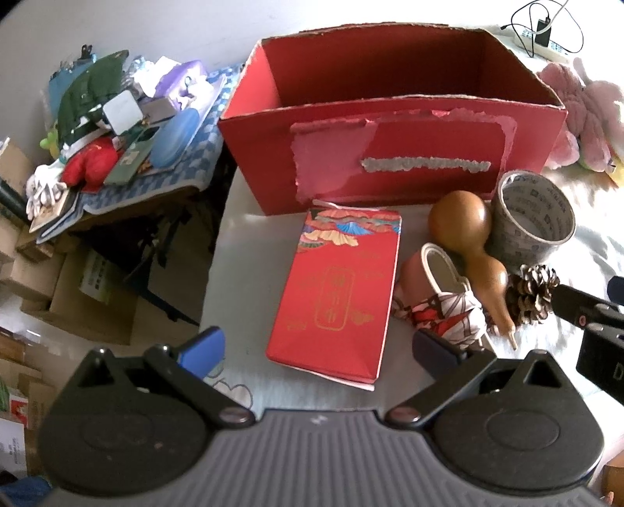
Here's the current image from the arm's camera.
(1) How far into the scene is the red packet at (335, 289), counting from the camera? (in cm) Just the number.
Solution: 21.5
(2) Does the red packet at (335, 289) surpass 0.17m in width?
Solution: No.
